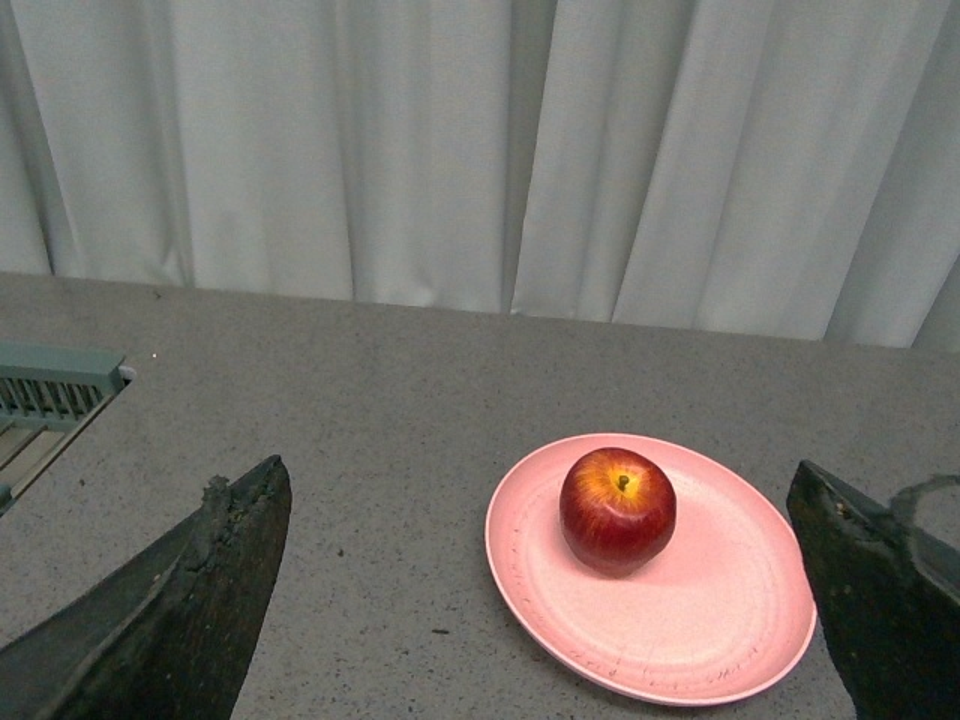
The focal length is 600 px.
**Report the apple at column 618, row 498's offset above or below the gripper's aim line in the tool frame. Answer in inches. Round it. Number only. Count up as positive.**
-8

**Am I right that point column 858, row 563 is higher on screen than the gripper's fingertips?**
no

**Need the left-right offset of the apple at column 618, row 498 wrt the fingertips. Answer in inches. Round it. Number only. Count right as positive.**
+3

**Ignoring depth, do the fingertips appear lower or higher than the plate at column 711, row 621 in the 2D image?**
higher

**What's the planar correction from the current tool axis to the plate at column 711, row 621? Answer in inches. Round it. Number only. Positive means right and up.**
(+6, -11)

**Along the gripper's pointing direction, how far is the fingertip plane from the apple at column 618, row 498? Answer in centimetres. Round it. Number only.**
22

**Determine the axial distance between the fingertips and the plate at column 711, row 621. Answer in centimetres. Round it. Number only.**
18

